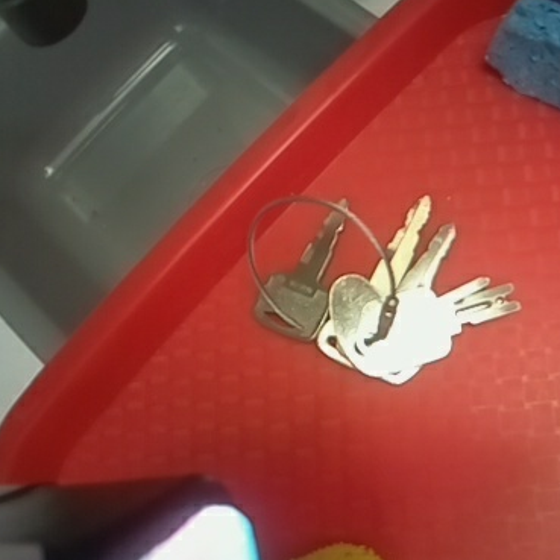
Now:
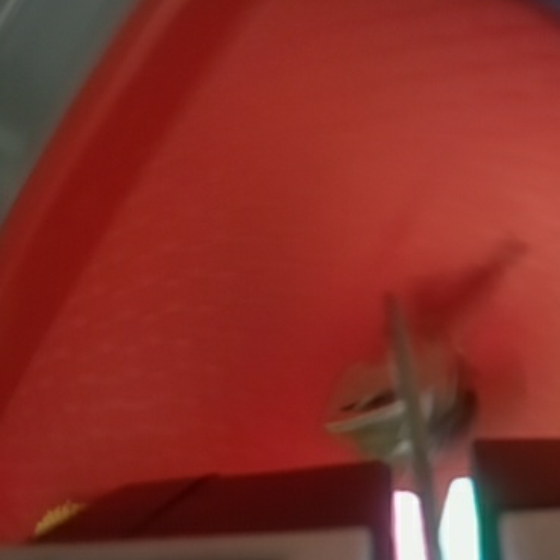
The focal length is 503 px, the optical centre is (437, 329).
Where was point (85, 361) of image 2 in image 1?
[229, 383]
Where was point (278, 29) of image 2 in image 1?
[434, 152]
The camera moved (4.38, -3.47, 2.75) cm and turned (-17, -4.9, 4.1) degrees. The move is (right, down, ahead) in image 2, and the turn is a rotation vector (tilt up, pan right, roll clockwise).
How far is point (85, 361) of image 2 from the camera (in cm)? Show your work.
Match in image 1: (229, 383)
Lens distortion: too large to triangulate
Depth ~ 13.1 cm
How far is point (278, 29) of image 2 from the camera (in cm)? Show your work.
Match in image 1: (434, 152)
Lens distortion: too large to triangulate
Depth ~ 11.4 cm
